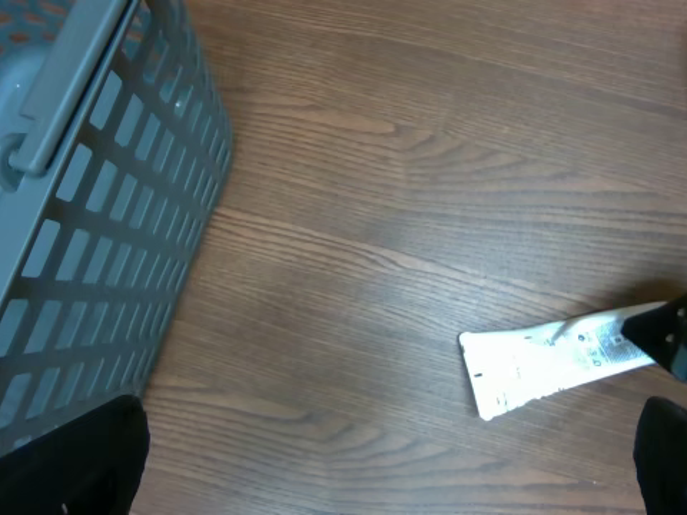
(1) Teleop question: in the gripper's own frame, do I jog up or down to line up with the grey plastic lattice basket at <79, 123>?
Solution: Up
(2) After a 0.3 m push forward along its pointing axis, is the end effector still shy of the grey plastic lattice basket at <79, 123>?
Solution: No
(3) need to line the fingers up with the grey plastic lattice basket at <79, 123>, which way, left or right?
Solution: left
